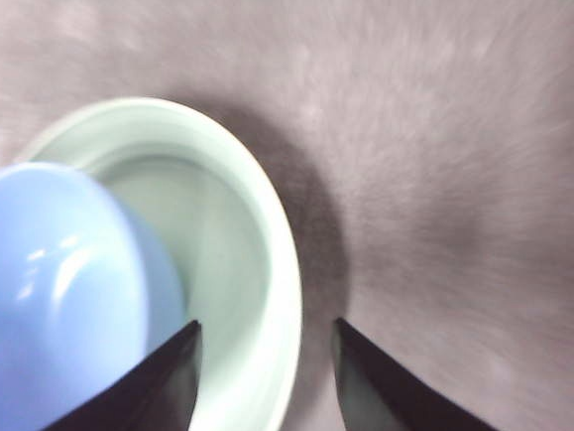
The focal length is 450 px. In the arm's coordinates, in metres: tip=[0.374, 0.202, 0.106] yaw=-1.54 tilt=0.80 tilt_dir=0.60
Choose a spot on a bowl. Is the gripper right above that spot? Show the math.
Bowl: pixel (40, 297)
Spot straight below the gripper: (350, 343)
Gap right in the image ≈ -0.152 m
Gap up in the image ≈ 0.022 m
Image right, in the arm's axes = (cos(yaw), sin(yaw)) = (cos(-1.54), sin(-1.54)) = (0.031, -1.000)
Image up, in the arm's axes = (-sin(yaw), cos(yaw)) = (1.000, 0.031)
Move = gap right * image right + gap up * image up = -0.152 * (0.031, -1.000) + 0.022 * (1.000, 0.031) = (0.017, 0.153) m
Target = tip + move = (0.374, 0.202) + (0.017, 0.153) = (0.391, 0.355) m
Distance to move = sqrt(0.017^2 + 0.153^2) = 0.154 m
Lined up (within 0.02 m)? 0.154 >= 0.02, so no
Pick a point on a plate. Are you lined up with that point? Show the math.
Plate: pixel (238, 247)
Spot straight below the gripper: (350, 343)
Gap right in the image ≈ -0.044 m
Gap up in the image ≈ 0.040 m
Image right, in the arm's axes = (cos(yaw), sin(yaw)) = (cos(-1.54), sin(-1.54)) = (0.031, -1.000)
Image up, in the arm's axes = (-sin(yaw), cos(yaw)) = (1.000, 0.031)
Move = gap right * image right + gap up * image up = -0.044 * (0.031, -1.000) + 0.040 * (1.000, 0.031) = (0.039, 0.045) m
Target = tip + move = (0.374, 0.202) + (0.039, 0.045) = (0.413, 0.247) m
Distance to move = sqrt(0.039^2 + 0.045^2) = 0.060 m
Lined up (within 0.02 m)? 0.060 >= 0.02, so no
